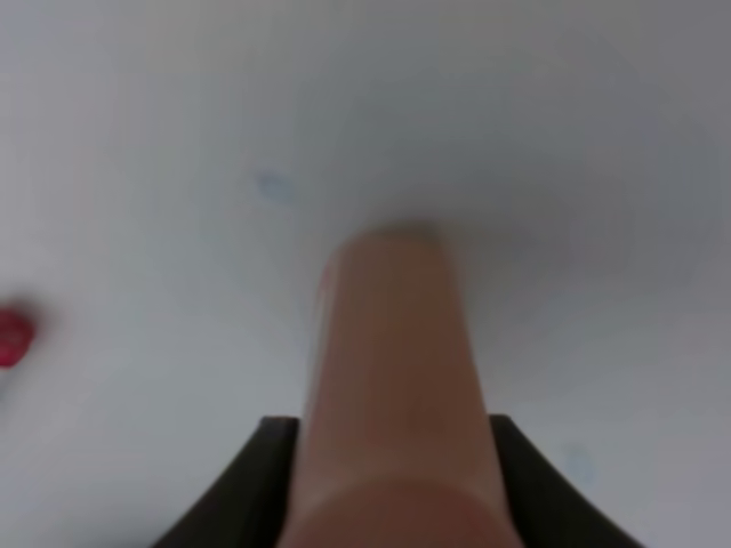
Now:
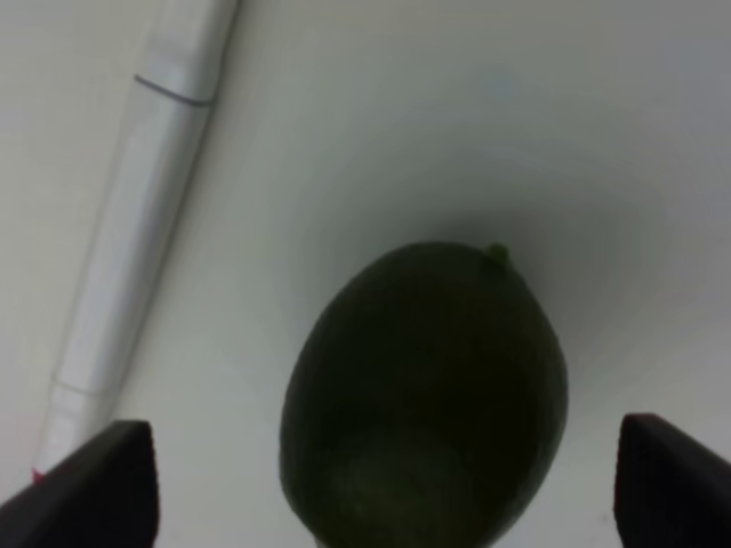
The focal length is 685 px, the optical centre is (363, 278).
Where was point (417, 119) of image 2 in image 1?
[168, 448]
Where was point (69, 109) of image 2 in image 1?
out of view
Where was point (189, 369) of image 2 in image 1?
out of view
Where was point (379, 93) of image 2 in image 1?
[138, 421]
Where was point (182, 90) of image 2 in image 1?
out of view
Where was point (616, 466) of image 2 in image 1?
on the gripper
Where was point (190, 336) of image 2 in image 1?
out of view
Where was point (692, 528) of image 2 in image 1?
on the gripper
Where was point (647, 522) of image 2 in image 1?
on the gripper
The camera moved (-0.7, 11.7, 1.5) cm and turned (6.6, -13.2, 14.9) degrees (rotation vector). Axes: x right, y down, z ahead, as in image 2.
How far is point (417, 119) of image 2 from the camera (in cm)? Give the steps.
Match in image 1: (168, 448)
Lens distortion: small
With the camera's turn undone = (168, 448) rotated by (-6.6, 13.2, -14.9) degrees = (385, 552)
Parallax in y = 552 - 119 = 433 px
Pixels from centre = 552 - 278 = 274 px
Depth = (focal length × move down - pixels from centre × move ahead) / parallax = (685 × 11.7 - 274 × 1.5) / 433 = (8014.5 - 411) / 433 = 7603.5 / 433 = 17.6 cm
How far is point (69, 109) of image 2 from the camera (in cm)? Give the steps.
Match in image 1: out of view, so can't triangulate
Estimated depth ≈ 18.3 cm
